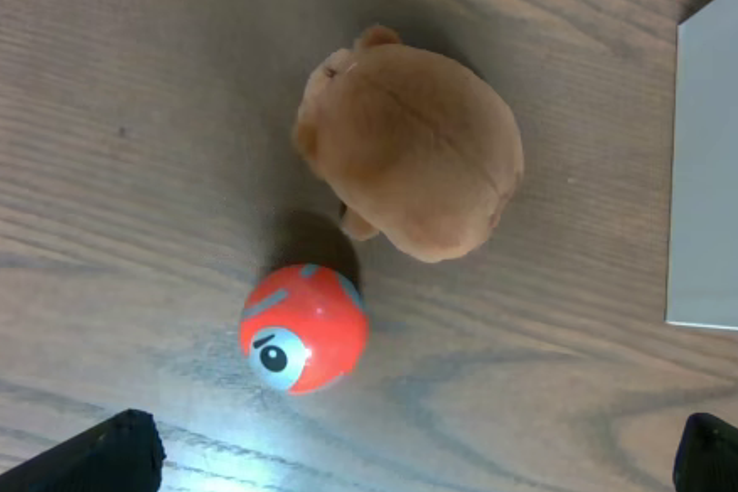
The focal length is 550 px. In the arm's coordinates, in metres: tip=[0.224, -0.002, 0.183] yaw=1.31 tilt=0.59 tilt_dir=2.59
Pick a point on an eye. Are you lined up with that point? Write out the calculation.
Eye: at (277, 356)
Spot straight below the gripper: (343, 361)
Offset right in the image: about -0.028 m
Offset up in the image: about 0.003 m
Image right, in the arm's axes = (cos(yaw), sin(yaw)) = (cos(1.31), sin(1.31)) = (0.258, 0.966)
Image up, in the arm's axes = (-sin(yaw), cos(yaw)) = (-0.966, 0.258)
Move = offset right * image right + offset up * image up = -0.028 * (0.258, 0.966) + 0.003 * (-0.966, 0.258) = (-0.010, -0.026) m
Target = tip + move = (0.224, -0.002) + (-0.010, -0.026) = (0.214, -0.028) m
Length of the move = sqrt((-0.010)^2 + (-0.026)^2) = 0.028 m
Lined up (within 0.02 m)? 0.028 >= 0.02, so no
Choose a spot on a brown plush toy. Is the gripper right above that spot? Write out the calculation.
Brown plush toy: at (408, 139)
Spot straight below the gripper: (343, 361)
Offset right in the image: about 0.022 m
Offset up in the image: about 0.092 m
Image right, in the arm's axes = (cos(yaw), sin(yaw)) = (cos(1.31), sin(1.31)) = (0.258, 0.966)
Image up, in the arm's axes = (-sin(yaw), cos(yaw)) = (-0.966, 0.258)
Move = offset right * image right + offset up * image up = 0.022 * (0.258, 0.966) + 0.092 * (-0.966, 0.258) = (-0.083, 0.045) m
Target = tip + move = (0.224, -0.002) + (-0.083, 0.045) = (0.141, 0.043) m
Length of the move = sqrt((-0.083)^2 + 0.045^2) = 0.094 m
Lined up (within 0.02 m)? 0.094 >= 0.02, so no
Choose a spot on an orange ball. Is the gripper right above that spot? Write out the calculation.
Orange ball: at (302, 331)
Spot straight below the gripper: (343, 361)
Offset right in the image: about -0.018 m
Offset up in the image: about 0.014 m
Image right, in the arm's axes = (cos(yaw), sin(yaw)) = (cos(1.31), sin(1.31)) = (0.258, 0.966)
Image up, in the arm's axes = (-sin(yaw), cos(yaw)) = (-0.966, 0.258)
Move = offset right * image right + offset up * image up = -0.018 * (0.258, 0.966) + 0.014 * (-0.966, 0.258) = (-0.018, -0.014) m
Target = tip + move = (0.224, -0.002) + (-0.018, -0.014) = (0.206, -0.016) m
Length of the move = sqrt((-0.018)^2 + (-0.014)^2) = 0.023 m
Lined up (within 0.02 m)? 0.023 >= 0.02, so no
